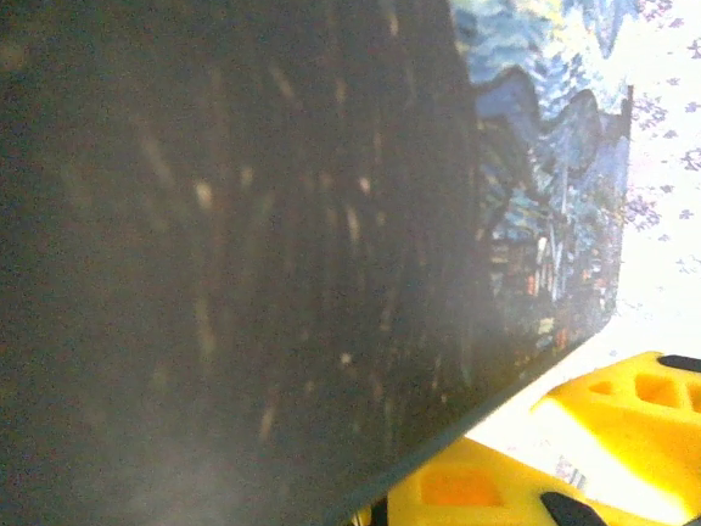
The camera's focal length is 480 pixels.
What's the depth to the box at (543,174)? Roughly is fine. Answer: I'd say 7 centimetres.
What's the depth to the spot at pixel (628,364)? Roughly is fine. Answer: I'd say 14 centimetres.
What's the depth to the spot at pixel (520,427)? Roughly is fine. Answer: I'd say 37 centimetres.
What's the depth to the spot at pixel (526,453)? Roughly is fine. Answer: I'd say 37 centimetres.
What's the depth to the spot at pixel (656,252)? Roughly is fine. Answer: I'd say 55 centimetres.
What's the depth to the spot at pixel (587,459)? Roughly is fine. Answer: I'd say 14 centimetres.
